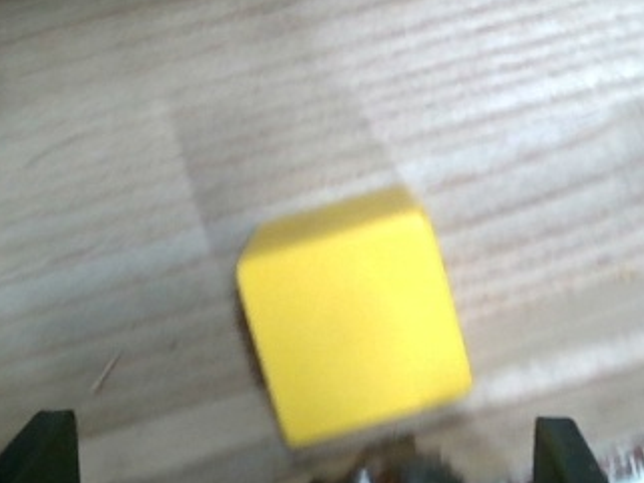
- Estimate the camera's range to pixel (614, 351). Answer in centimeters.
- About 21 cm.
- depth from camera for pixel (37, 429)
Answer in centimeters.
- About 15 cm.
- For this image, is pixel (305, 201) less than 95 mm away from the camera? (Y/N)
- N.
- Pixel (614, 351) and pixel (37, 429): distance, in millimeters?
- About 144 mm.
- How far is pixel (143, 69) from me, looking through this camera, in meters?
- About 0.23 m.
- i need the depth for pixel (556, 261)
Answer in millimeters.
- About 240 mm.
